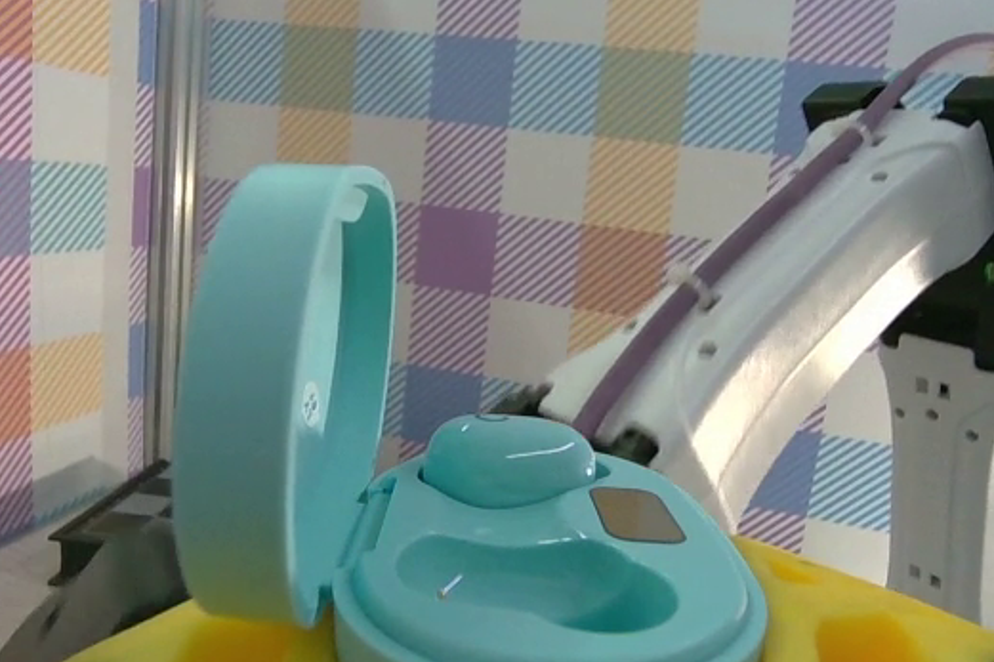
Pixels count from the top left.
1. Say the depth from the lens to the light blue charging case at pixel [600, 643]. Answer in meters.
roughly 0.054 m
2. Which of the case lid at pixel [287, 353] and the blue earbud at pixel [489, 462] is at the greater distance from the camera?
the blue earbud
